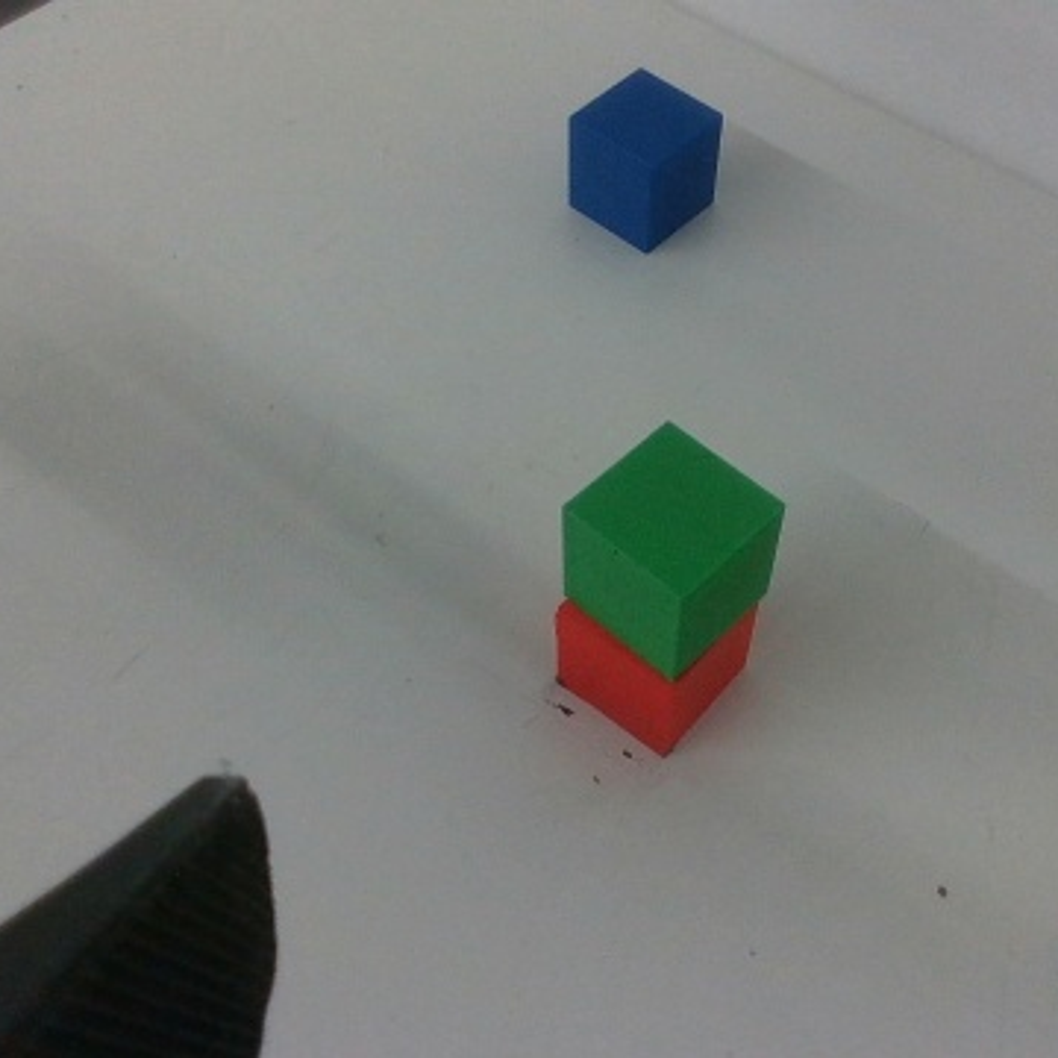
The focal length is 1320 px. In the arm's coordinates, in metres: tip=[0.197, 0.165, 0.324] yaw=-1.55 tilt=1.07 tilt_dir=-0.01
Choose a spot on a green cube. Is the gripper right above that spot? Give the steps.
Green cube: pixel (671, 524)
Where the gripper would land: below the picture
Gap right in the picture ≈ 0.023 m
Gap up in the picture ≈ 0.212 m
Picture right, in the arm's axes = (cos(yaw), sin(yaw)) = (cos(-1.55), sin(-1.55)) = (0.021, -1.000)
Picture up, in the arm's axes = (-sin(yaw), cos(yaw)) = (1.000, 0.021)
Move = gap right × picture right + gap up × picture up = 0.023 × (0.021, -1.000) + 0.212 × (1.000, 0.021) = (0.212, -0.019) m
New position = tip + move = (0.197, 0.165) + (0.212, -0.019) = (0.409, 0.146) m
Length of the move = √(0.212² + (-0.019)²) = 0.213 m
Lined up (within 0.02 m)? 0.213 ≥ 0.02, so no
